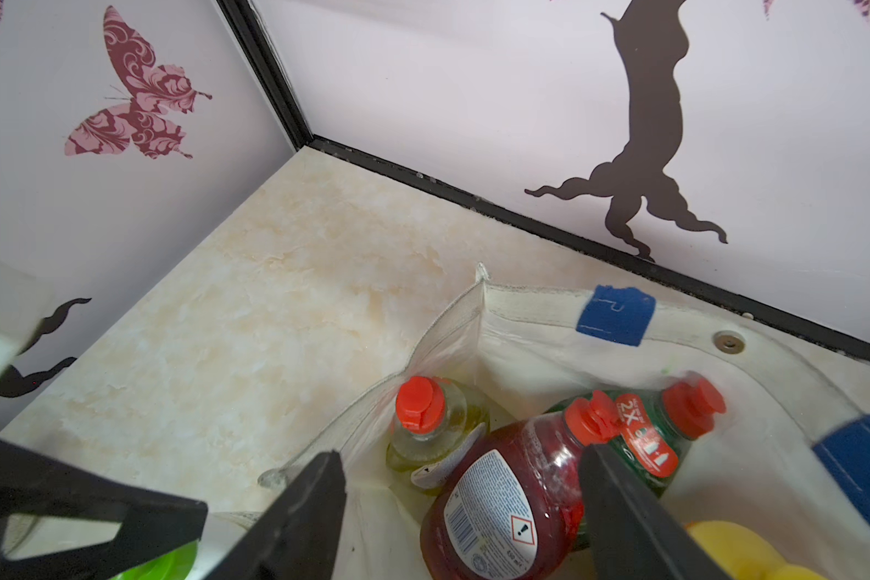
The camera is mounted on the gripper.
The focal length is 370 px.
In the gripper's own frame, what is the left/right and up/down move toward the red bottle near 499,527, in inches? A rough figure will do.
right 1 in and down 8 in
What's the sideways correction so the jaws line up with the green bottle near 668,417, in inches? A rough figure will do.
right 5 in
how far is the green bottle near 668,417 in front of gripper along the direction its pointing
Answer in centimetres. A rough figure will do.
11 cm
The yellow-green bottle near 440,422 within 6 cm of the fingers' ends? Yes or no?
no
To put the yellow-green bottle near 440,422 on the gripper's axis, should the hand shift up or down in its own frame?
down
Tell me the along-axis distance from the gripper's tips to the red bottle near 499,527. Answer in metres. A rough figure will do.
0.10 m
